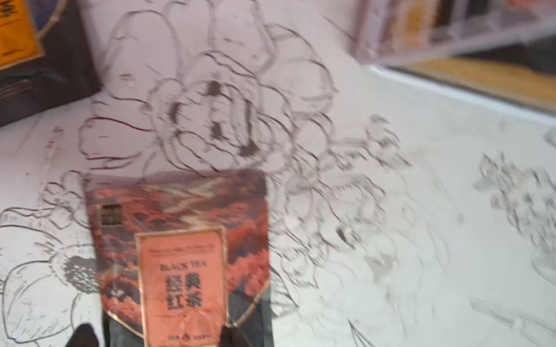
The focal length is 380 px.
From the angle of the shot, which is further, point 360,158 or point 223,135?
point 360,158

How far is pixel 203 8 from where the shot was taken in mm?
156

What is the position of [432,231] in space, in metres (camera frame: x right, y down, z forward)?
(0.063, 0.022, 0.202)

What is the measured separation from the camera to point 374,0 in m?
0.172

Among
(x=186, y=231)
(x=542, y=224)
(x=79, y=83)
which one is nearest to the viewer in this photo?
(x=79, y=83)

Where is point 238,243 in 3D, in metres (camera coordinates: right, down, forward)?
(-0.018, 0.028, 0.171)

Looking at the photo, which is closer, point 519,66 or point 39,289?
point 39,289

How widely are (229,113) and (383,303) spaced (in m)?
0.106

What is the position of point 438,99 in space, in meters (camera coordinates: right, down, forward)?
(0.066, -0.032, 0.194)

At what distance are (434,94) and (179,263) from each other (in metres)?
0.131

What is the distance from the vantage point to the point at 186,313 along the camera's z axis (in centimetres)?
16.9

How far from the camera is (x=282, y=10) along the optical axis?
0.547 feet

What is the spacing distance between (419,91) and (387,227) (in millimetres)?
57

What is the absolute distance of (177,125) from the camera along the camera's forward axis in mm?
159

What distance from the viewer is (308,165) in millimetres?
180

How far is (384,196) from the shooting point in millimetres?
193

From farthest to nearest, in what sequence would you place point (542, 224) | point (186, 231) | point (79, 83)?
point (542, 224), point (186, 231), point (79, 83)

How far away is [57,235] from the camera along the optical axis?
0.489 feet

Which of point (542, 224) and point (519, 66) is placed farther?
point (542, 224)

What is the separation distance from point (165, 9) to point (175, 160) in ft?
0.199

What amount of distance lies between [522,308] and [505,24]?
146mm

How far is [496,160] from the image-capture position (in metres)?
0.206

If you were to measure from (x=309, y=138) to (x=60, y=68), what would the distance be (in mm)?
110
